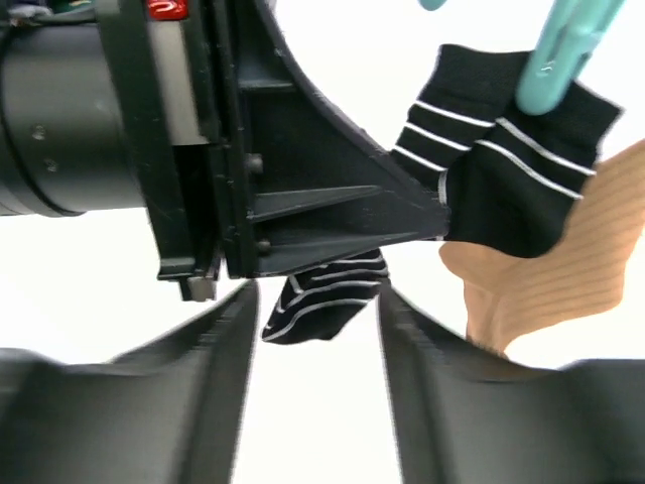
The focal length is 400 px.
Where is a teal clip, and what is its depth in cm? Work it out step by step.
Pixel: (576, 25)
Opposite edges: (540, 35), (585, 63)
Span in the image = sqrt((585 - 540)**2 + (63 - 35)**2) = 53 px
Real span ~ 1.7 cm
Distance from the camera = focal length * real span / span in the image = 400 * 1.7 / 53 = 12.8 cm
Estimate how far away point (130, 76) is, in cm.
9.1
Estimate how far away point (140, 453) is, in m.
0.061
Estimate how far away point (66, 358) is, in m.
0.281
